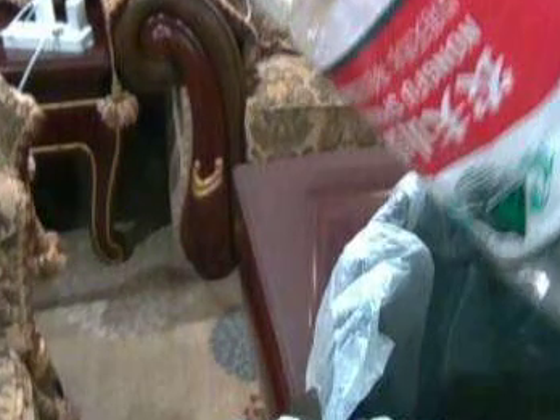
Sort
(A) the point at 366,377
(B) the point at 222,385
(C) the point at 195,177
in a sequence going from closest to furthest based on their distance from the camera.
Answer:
(A) the point at 366,377 → (B) the point at 222,385 → (C) the point at 195,177

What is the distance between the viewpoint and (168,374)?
51.28 inches

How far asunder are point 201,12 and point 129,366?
2.225ft

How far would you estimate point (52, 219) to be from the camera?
5.092 feet

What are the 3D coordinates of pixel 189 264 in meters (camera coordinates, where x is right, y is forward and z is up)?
(-0.272, 1.576, -0.123)

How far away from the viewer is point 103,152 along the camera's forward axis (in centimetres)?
140.8

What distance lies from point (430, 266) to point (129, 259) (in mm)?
1474

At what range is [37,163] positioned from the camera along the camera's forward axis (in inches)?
55.88

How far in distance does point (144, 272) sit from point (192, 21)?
0.59 meters

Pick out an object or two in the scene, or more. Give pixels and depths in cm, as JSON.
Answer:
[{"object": "power strip", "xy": [52, 15], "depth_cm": 133.8}]

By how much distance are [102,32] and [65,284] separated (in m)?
0.54

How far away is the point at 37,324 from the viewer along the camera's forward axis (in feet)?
4.63

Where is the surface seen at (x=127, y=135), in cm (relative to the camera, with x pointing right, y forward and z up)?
(-40.2, 140.6, 14.7)

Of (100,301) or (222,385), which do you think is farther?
(100,301)

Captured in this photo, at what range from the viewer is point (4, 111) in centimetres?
82.8

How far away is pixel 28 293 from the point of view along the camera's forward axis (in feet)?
2.82

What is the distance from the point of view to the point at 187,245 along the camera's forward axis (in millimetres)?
1498
